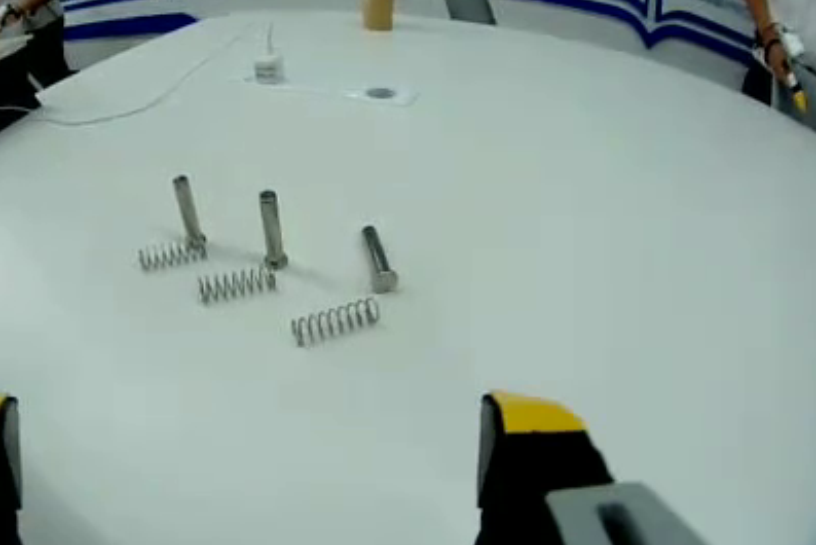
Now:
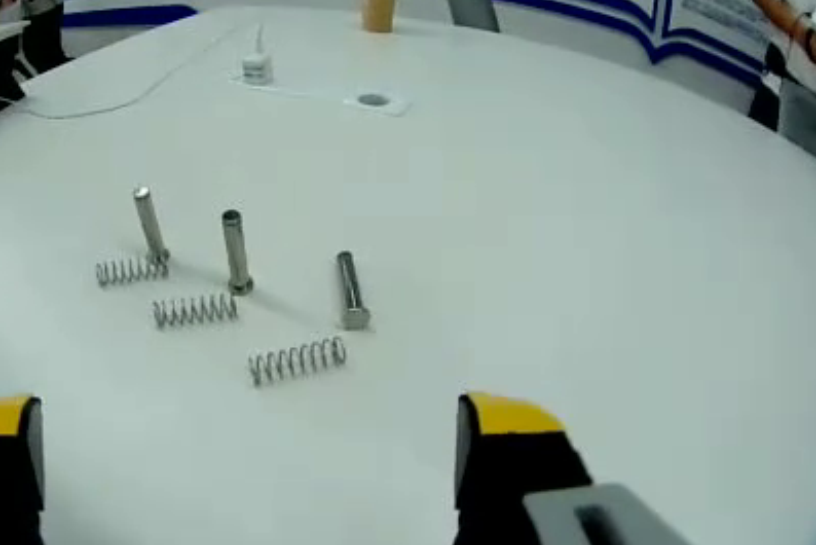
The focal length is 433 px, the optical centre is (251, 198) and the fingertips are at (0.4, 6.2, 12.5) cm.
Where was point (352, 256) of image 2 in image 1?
[375, 230]
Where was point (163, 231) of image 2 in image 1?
[199, 215]
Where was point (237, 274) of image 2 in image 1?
[273, 250]
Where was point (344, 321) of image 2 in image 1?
[375, 285]
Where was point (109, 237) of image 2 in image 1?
[149, 224]
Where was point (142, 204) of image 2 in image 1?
[180, 187]
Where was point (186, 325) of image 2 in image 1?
[228, 298]
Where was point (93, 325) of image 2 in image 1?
[138, 305]
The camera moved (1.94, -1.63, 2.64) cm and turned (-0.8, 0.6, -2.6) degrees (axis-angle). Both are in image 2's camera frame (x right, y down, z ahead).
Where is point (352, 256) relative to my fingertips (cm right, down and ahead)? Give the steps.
Same point in image 1: (375, 230)
Lens distortion: small
Without the rotation = (375, 230) rotated by (0.8, -0.6, 2.6) degrees = (369, 229)
Parallax in y = 229 - 256 = -27 px
Pixels from centre = 229 - 198 = 31 px
Depth = (focal length · move down - pixels from centre · move ahead) / parallax = (433 · (-1.63) - 31 · 2.64) / (-27) = (-705.79 - 81.84) / (-27) = -787.63 / (-27) = 29.2 cm
Right of the camera ≈ 7.0 cm
Down from the camera ≈ 4.1 cm
Offset = (right, down, depth) - fingertips = (7.0, 4.1, 29.2) - (0.4, 6.2, 12.5) = (6.6, -2.1, 16.7) cm
If I closed now, would that point be between the fingertips? no
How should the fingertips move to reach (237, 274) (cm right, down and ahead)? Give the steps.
Same point in image 1: (273, 250)
Lens distortion: small
Without the rotation = (273, 250) rotated by (0.8, -0.6, 2.6) degrees = (266, 245)
Parallax in x = 266 - 237 = 29 px
Pixels from centre = 266 - 251 = 15 px
Depth = (focal length · move right - pixels from centre · move ahead) / parallax = (433 · 1.94 - 15 · 2.64) / 29 = (840.02 - 39.6) / 29 = 800.42 / 29 = 27.6 cm
Right of the camera = (x - centre x) · depth / focal length = (237 - 251) · 27.6 / 433 = -0.9 cm
Down from the camera = (y - centre y) · depth / focal length = (274 - 198) · 27.6 / 433 = 4.8 cm
Offset = (right, down, depth) - fingertips = (-0.9, 4.8, 27.6) - (0.4, 6.2, 12.5) = (-1.3, -1.4, 15.1) cm
If I closed now, would that point be between the fingertips? no
